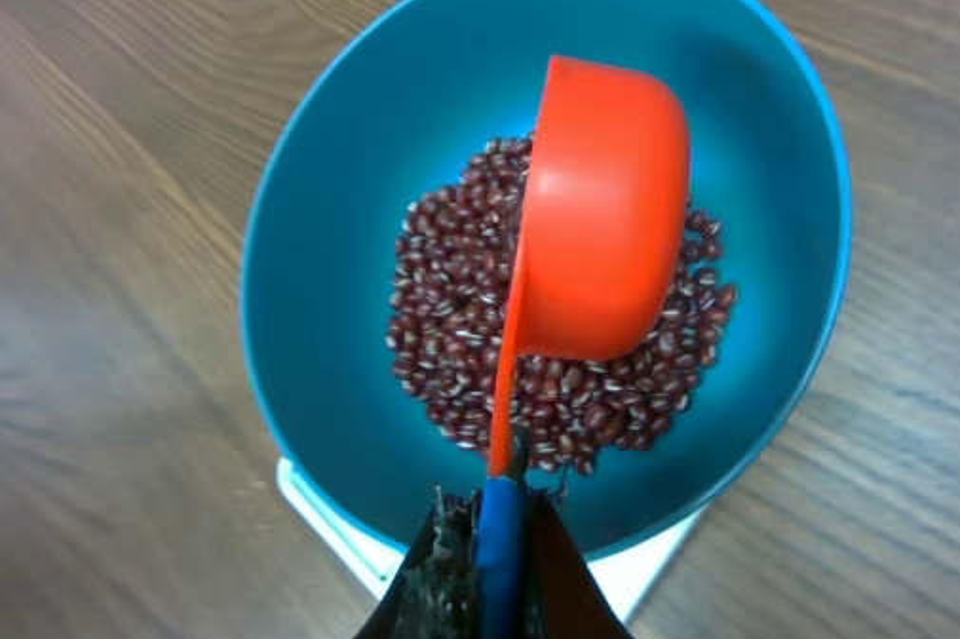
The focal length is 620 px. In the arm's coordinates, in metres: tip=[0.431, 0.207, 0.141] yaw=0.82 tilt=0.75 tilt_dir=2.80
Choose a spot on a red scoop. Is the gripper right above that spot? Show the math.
Red scoop: pixel (603, 212)
Spot straight below the gripper: (608, 502)
Offset right in the picture: about 0.015 m
Offset up in the picture: about 0.052 m
Picture right, in the arm's axes = (cos(yaw), sin(yaw)) = (cos(0.82), sin(0.82)) = (0.682, 0.731)
Picture up, in the arm's axes = (-sin(yaw), cos(yaw)) = (-0.731, 0.682)
Move = offset right * picture right + offset up * picture up = 0.015 * (0.682, 0.731) + 0.052 * (-0.731, 0.682) = (-0.028, 0.046) m
New position = tip + move = (0.431, 0.207) + (-0.028, 0.046) = (0.403, 0.253) m
Distance to move = sqrt((-0.028)^2 + 0.046^2) = 0.054 m
Lined up (within 0.02 m)? 0.054 >= 0.02, so no
